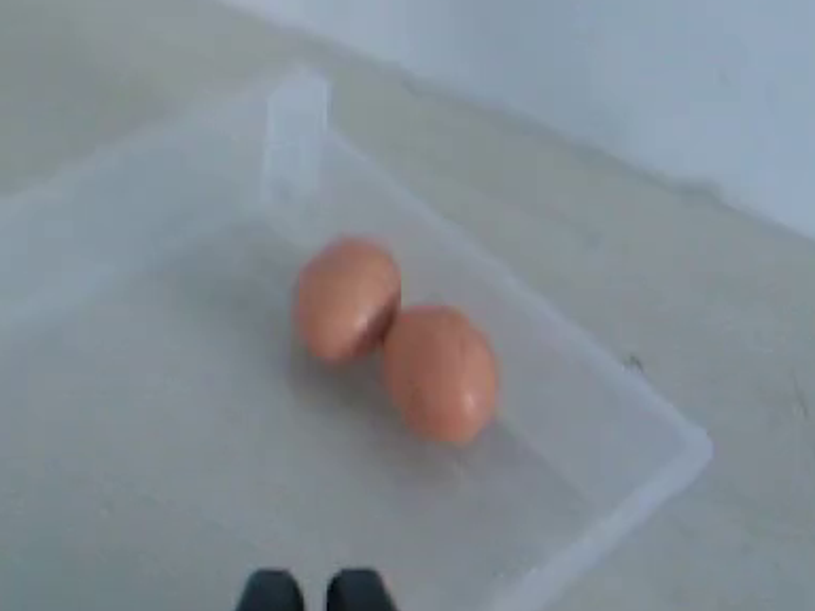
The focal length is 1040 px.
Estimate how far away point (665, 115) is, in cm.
49.2
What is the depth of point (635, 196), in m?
0.51
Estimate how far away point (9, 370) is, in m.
0.41
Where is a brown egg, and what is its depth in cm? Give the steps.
Pixel: (440, 359)
Edges: (440, 306), (440, 440)
Size in the image = 440 - 306 = 134 px
Actual size ≈ 4.9 cm
Distance = focal length · actual size / size in the image = 1040 · 4.9 / 134 = 38.0 cm
